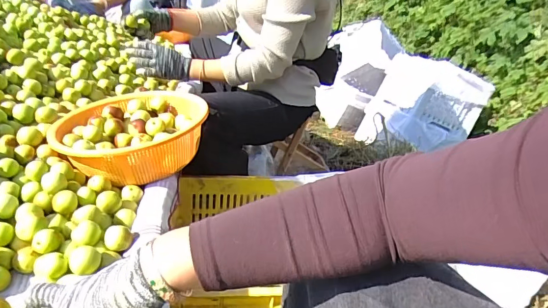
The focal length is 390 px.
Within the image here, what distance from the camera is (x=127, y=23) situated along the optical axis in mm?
1077

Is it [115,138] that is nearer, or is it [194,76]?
[115,138]

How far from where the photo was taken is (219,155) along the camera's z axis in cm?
90.4

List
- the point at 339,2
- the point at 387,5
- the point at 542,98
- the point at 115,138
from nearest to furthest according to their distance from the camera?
the point at 115,138 → the point at 339,2 → the point at 542,98 → the point at 387,5

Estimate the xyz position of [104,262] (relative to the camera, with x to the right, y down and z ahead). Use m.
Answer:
(-0.214, 0.137, 0.495)

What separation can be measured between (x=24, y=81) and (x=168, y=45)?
0.928 meters

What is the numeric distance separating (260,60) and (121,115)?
368 mm

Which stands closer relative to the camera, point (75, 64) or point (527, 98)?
point (75, 64)

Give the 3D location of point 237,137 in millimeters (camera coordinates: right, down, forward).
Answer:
(-85, -38, 914)

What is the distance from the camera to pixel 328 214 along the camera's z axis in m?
0.333

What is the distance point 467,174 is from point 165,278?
246 mm

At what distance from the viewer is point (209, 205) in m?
0.960

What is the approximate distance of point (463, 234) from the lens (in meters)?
0.269

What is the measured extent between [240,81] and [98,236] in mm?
598

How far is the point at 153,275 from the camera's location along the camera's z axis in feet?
1.067

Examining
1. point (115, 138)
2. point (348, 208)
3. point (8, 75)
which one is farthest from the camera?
point (8, 75)

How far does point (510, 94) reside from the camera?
1.714 metres

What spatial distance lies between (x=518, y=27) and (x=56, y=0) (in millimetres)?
2053

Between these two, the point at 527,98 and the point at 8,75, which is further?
the point at 527,98

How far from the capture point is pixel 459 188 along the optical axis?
27.1cm

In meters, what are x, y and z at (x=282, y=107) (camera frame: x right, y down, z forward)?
(0.024, -0.129, 1.077)

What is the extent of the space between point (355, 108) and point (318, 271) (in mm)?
1702

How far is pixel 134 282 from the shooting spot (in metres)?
0.325
